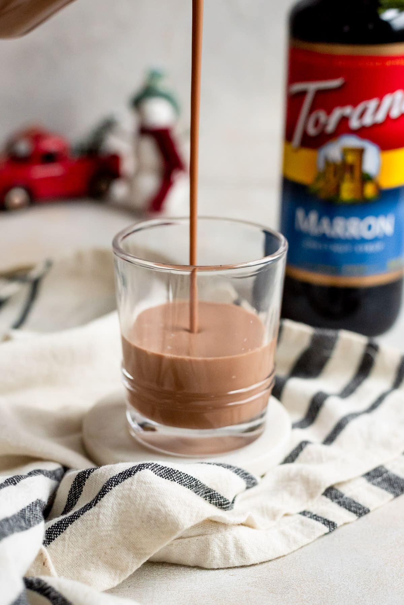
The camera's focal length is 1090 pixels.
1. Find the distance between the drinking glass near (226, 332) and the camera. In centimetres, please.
50.3 centimetres
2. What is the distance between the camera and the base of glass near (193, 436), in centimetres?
50.5 centimetres
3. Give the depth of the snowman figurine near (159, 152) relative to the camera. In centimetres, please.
86.0 centimetres
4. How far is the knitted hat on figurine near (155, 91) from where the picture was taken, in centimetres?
86.5 centimetres
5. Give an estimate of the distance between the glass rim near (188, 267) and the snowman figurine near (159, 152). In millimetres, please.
395 millimetres
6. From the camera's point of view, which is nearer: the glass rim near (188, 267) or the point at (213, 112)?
The glass rim near (188, 267)
